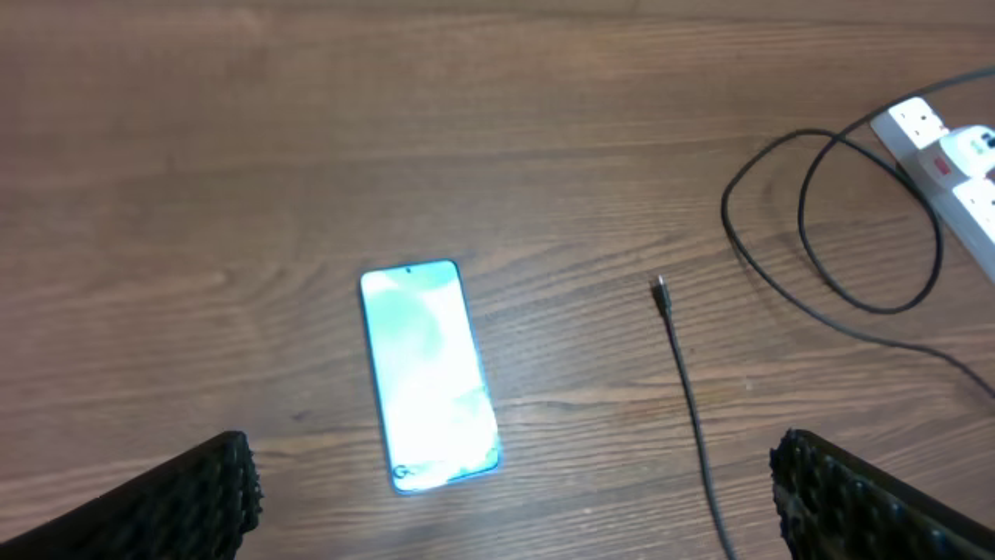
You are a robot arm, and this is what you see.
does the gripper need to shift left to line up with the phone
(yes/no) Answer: Yes
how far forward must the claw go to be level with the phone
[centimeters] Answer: About 20.4 cm
